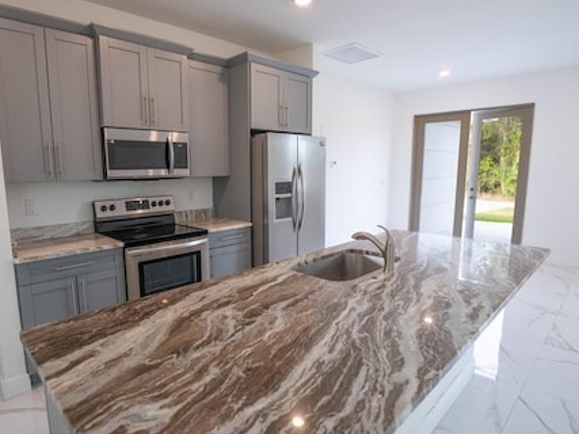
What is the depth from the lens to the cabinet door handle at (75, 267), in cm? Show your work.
Edges: (55, 270), (94, 262)
True size parallel to the image plane ~ 25.9 cm
Size in the image = sqrt((94 - 55)**2 + (270 - 262)**2) = 40 px
Focal length ~ 360 px
Depth = focal length * true size / size in the image = 360 * 25.9 / 40 = 233.1 cm
